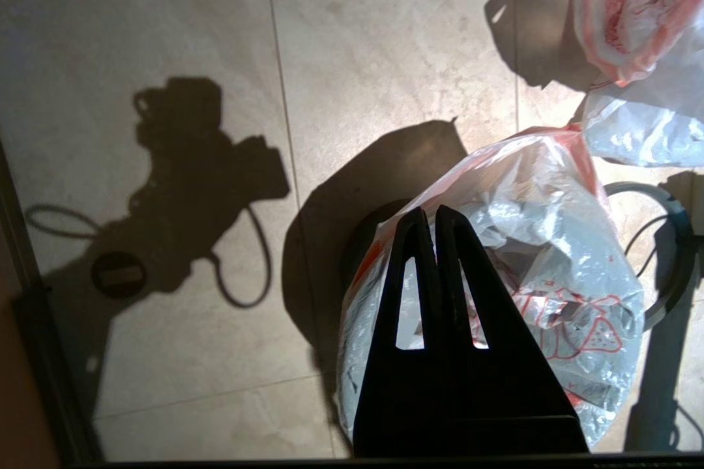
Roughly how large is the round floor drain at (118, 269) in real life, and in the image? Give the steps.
Real size ≈ 6.0 cm
Edges: (118, 251), (118, 298)
Size in the image = 298 - 251 = 47 px
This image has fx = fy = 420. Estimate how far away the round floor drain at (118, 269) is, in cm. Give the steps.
Distance from the camera = focal length · real size / size in the image = 420 · 6.0 / 47 = 53.6 cm
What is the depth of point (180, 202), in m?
0.526
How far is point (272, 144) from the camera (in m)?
0.534
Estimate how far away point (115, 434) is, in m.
0.564
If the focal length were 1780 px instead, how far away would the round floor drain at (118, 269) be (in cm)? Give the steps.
Distance from the camera = focal length · real size / size in the image = 1780 · 6.0 / 47 = 227.2 cm
